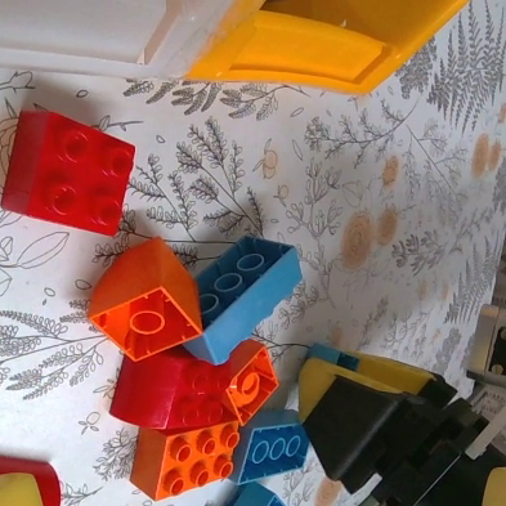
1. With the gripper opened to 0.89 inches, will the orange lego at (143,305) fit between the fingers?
No.
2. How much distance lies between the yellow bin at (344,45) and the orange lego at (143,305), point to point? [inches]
The yellow bin at (344,45) and the orange lego at (143,305) sit about 5 inches from each other.
